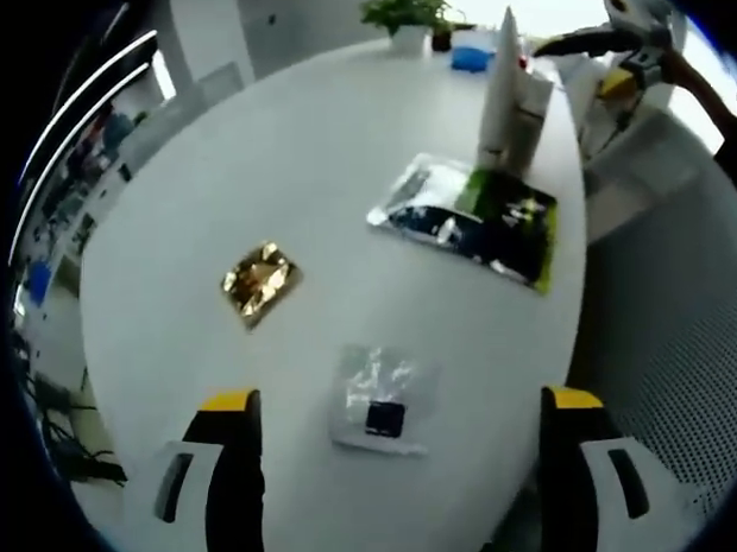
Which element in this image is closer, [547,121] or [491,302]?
[491,302]

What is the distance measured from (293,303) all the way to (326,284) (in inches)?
1.16

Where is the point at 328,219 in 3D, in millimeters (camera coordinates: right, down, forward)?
(-36, -51, 223)

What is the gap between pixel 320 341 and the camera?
0.166 m

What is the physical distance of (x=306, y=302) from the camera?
0.602 feet

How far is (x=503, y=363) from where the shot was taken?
0.454 feet

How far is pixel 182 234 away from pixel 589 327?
0.443 metres

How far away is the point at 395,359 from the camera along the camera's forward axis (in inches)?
6.02

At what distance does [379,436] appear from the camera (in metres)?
0.129

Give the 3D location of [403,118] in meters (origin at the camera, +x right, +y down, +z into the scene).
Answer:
(0.046, -0.232, 0.315)

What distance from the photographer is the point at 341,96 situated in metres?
0.406

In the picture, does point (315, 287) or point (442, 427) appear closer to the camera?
point (442, 427)

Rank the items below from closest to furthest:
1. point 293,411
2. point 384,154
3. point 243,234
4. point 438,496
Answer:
point 438,496, point 293,411, point 243,234, point 384,154

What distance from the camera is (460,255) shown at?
0.601 feet

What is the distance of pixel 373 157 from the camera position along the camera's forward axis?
0.265 meters

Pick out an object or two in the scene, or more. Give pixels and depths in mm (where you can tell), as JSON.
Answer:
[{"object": "green sachet", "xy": [476, 215], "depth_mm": 198}, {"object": "gold packet", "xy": [259, 280], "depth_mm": 200}, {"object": "tube", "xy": [501, 96], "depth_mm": 149}, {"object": "clear packet", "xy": [383, 399]}]

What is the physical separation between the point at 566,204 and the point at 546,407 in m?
0.223

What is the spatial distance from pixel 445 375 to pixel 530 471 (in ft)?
0.304
